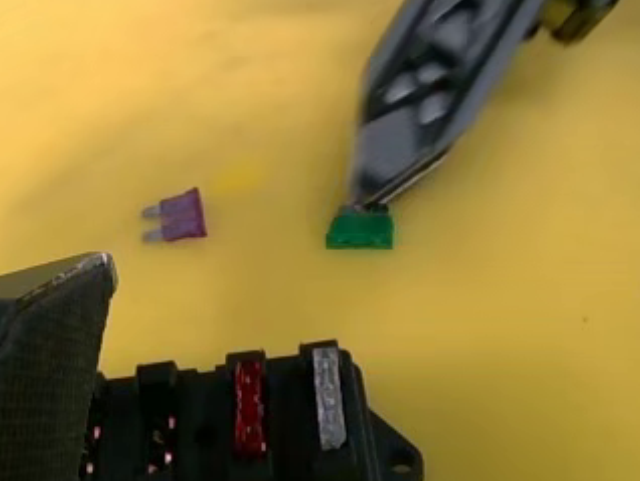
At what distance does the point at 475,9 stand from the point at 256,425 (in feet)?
0.404

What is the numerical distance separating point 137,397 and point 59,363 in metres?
0.073

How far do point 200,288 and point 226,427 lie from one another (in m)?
0.072

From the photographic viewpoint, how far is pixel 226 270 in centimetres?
22.0

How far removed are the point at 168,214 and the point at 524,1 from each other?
0.116 m

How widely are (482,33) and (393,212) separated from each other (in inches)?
2.11

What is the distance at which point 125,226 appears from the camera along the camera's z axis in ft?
0.783

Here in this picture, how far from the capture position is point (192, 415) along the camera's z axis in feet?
0.499

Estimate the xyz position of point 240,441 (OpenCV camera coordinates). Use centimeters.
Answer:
(-1.4, 3.6, 14.2)

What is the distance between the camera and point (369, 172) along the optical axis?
0.213m

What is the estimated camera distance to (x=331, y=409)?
145mm

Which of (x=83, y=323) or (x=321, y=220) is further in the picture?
(x=321, y=220)

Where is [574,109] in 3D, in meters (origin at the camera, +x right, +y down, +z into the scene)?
(0.078, -0.040, 0.243)

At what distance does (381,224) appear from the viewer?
0.710 feet

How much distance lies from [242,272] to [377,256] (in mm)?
37

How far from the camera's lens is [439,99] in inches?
8.19

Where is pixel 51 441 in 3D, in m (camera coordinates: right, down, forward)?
(-0.027, 0.020, 0.081)

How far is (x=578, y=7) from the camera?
0.223 m

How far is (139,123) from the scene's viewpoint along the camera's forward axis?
27.4cm
